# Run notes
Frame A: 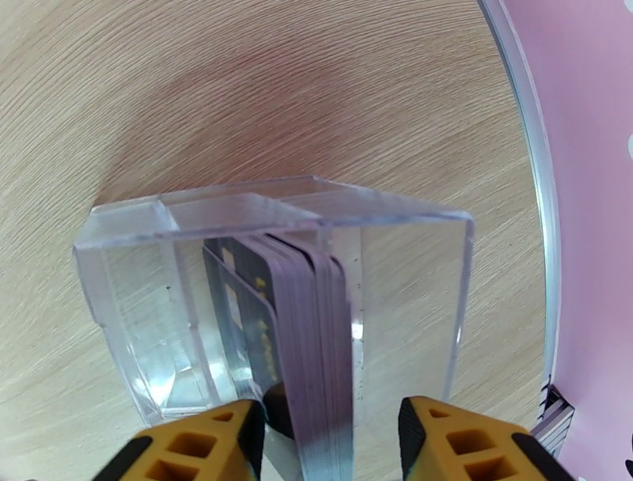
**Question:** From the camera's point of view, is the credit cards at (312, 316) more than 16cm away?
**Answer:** No

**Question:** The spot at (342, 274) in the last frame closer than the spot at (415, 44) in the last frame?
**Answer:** Yes

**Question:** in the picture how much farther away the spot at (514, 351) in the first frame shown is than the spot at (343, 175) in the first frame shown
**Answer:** 6.1cm

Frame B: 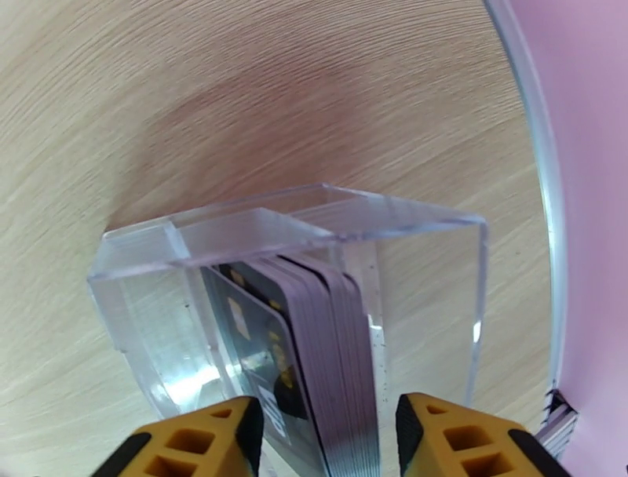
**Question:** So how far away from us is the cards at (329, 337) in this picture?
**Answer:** 6.7cm

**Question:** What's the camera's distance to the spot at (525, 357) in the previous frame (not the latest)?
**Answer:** 19.4cm

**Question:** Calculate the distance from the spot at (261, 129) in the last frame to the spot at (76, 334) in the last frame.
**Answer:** 12.6cm

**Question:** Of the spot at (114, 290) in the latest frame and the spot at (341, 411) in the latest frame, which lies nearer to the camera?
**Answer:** The spot at (341, 411) in the latest frame

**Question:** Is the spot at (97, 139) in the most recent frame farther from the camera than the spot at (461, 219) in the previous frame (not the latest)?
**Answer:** No

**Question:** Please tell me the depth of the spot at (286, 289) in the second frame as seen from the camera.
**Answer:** 6.3cm

